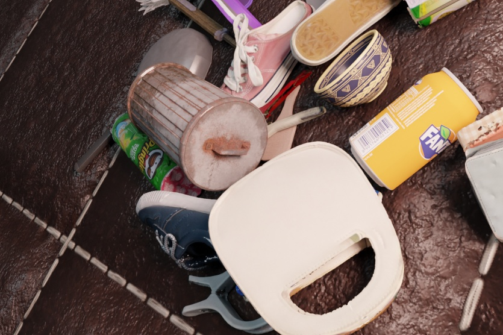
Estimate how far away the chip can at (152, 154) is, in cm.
90.6
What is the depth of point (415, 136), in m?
0.601
